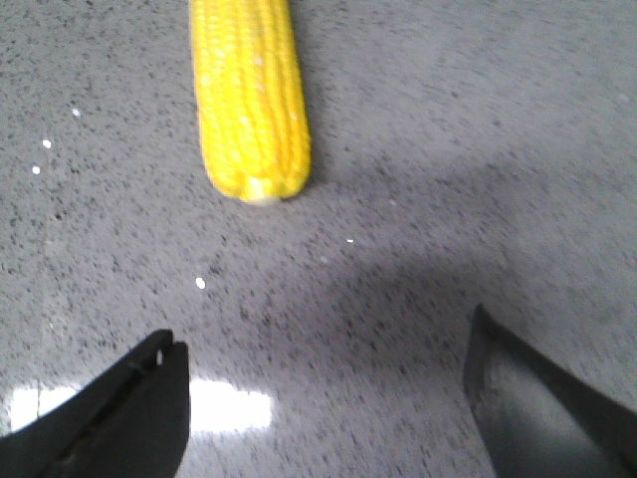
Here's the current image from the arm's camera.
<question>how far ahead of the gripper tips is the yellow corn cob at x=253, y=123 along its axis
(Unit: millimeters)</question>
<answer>About 118 millimeters.</answer>
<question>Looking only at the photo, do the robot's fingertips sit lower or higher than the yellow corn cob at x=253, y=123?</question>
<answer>Lower.</answer>
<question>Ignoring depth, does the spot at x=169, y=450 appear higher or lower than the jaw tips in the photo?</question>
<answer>Lower.</answer>
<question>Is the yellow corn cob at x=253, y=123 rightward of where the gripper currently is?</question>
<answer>Nope.</answer>
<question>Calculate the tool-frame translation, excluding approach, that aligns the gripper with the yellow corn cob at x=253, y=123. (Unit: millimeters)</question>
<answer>31 millimeters to the left, 38 millimeters up.</answer>
